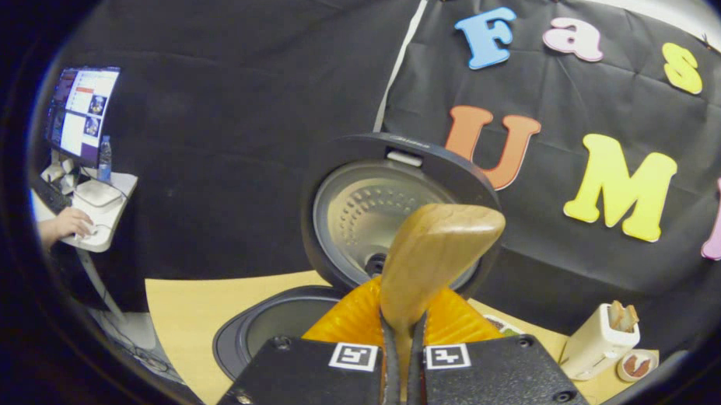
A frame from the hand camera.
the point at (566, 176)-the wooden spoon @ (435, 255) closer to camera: wooden spoon @ (435, 255)
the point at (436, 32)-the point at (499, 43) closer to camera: point at (499, 43)
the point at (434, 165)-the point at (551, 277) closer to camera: point at (434, 165)
